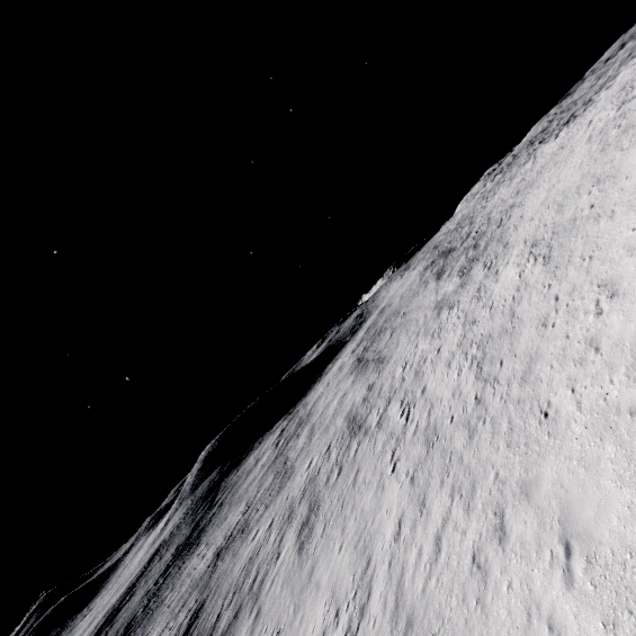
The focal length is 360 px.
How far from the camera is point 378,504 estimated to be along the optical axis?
16999mm

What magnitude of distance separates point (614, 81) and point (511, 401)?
108 ft

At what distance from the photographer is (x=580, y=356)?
389 inches

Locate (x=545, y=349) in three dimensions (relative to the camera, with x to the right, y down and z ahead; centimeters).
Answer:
(727, 99, 1169)

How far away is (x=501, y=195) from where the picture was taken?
41.8 metres

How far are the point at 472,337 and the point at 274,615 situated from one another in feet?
60.5

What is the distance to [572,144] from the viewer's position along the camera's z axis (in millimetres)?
25304

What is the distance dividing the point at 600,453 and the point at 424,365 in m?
15.2

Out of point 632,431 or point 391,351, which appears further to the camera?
point 391,351

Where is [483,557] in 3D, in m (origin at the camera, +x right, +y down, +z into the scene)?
(4.12, 5.96, 9.28)

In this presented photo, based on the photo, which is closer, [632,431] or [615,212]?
[632,431]

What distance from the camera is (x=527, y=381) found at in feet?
38.3

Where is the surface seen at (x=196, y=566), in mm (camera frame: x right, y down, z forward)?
(-13880, 28371, 42094)

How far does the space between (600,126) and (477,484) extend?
22.6 meters

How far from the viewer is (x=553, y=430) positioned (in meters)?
9.34

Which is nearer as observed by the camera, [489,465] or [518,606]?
[518,606]

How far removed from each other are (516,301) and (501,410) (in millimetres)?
6148

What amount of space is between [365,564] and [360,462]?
7639mm

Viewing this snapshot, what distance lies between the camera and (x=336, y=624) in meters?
14.5

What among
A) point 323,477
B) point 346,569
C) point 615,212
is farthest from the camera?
point 323,477

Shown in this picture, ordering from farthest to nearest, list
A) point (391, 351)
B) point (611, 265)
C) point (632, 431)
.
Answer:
1. point (391, 351)
2. point (611, 265)
3. point (632, 431)

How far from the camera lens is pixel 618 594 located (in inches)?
234

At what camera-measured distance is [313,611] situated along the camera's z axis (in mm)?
16741
